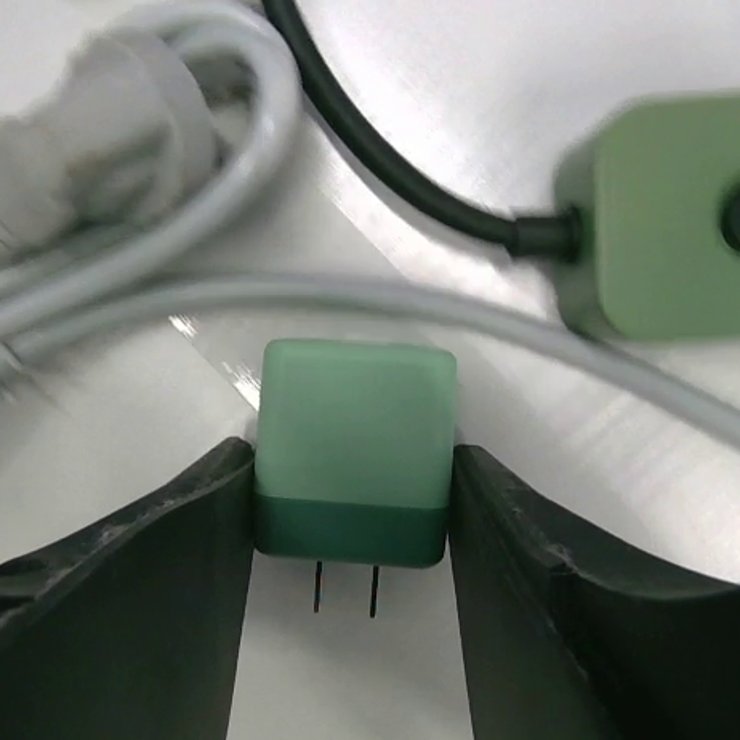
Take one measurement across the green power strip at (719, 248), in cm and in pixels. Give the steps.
Physical size ~ 4.3 cm
Edge pixels: (714, 98), (723, 335)
Size in the image = sqrt((723 - 714)**2 + (335 - 98)**2) = 237 px
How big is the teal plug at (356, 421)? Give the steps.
Physical size ~ 4.4 cm
Edge pixels: (348, 561), (361, 344)
Size in the image = sqrt((361 - 348)**2 + (561 - 344)**2) = 217 px
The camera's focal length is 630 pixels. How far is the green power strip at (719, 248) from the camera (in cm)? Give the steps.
Distance from the camera = focal length * physical size / size in the image = 630 * 4.3 / 237 = 11.4 cm
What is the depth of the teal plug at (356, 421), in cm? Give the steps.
Distance from the camera = focal length * physical size / size in the image = 630 * 4.4 / 217 = 12.8 cm
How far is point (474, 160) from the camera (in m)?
0.142
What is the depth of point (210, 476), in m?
0.117
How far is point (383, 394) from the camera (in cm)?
12.7
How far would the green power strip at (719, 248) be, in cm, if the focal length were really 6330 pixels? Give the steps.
Distance from the camera = focal length * physical size / size in the image = 6330 * 4.3 / 237 = 114.8 cm
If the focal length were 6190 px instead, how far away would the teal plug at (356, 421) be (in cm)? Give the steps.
Distance from the camera = focal length * physical size / size in the image = 6190 * 4.4 / 217 = 125.5 cm
